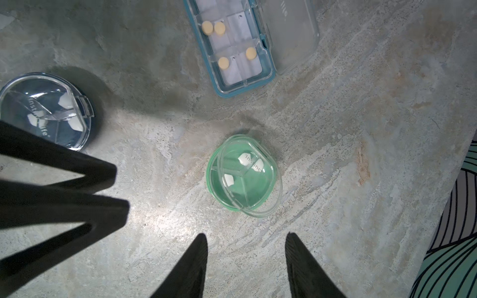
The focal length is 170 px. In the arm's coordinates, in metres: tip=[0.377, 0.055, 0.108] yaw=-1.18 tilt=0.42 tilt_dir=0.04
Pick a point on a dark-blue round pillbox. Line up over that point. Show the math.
Dark-blue round pillbox: at (46, 111)
Going straight down, the gripper lands at: (230, 191)
Offset right in the image ≈ -0.172 m
Offset up in the image ≈ 0.075 m
Image right, in the arm's axes = (cos(yaw), sin(yaw)) = (cos(-1.18), sin(-1.18)) = (0.381, -0.925)
Image up, in the arm's axes = (-sin(yaw), cos(yaw)) = (0.925, 0.381)
Move = offset right · image right + offset up · image up = -0.172 · (0.381, -0.925) + 0.075 · (0.925, 0.381) = (0.004, 0.188) m
Goal = tip + move = (0.377, 0.055) + (0.004, 0.188) = (0.381, 0.243) m
Length of the move = √(0.004² + 0.188²) = 0.188 m
Already lined up (within 0.02 m)? 0.188 ≥ 0.02, so no
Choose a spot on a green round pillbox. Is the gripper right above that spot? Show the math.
Green round pillbox: at (240, 178)
Going straight down, the gripper lands at: (230, 191)
Offset right in the image ≈ 0.010 m
Offset up in the image ≈ 0.012 m
Image right, in the arm's axes = (cos(yaw), sin(yaw)) = (cos(-1.18), sin(-1.18)) = (0.381, -0.925)
Image up, in the arm's axes = (-sin(yaw), cos(yaw)) = (0.925, 0.381)
Move = offset right · image right + offset up · image up = 0.010 · (0.381, -0.925) + 0.012 · (0.925, 0.381) = (0.015, -0.005) m
Goal = tip + move = (0.377, 0.055) + (0.015, -0.005) = (0.392, 0.050) m
Length of the move = √(0.015² + (-0.005)²) = 0.016 m
Lined up (within 0.02 m)? 0.016 < 0.02, so yes
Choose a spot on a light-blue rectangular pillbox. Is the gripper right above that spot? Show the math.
Light-blue rectangular pillbox: at (240, 51)
Going straight down, the gripper lands at: (230, 191)
Offset right in the image ≈ 0.010 m
Offset up in the image ≈ 0.141 m
Image right, in the arm's axes = (cos(yaw), sin(yaw)) = (cos(-1.18), sin(-1.18)) = (0.381, -0.925)
Image up, in the arm's axes = (-sin(yaw), cos(yaw)) = (0.925, 0.381)
Move = offset right · image right + offset up · image up = 0.010 · (0.381, -0.925) + 0.141 · (0.925, 0.381) = (0.134, 0.044) m
Goal = tip + move = (0.377, 0.055) + (0.134, 0.044) = (0.511, 0.099) m
Length of the move = √(0.134² + 0.044²) = 0.141 m
Lined up (within 0.02 m)? 0.141 ≥ 0.02, so no
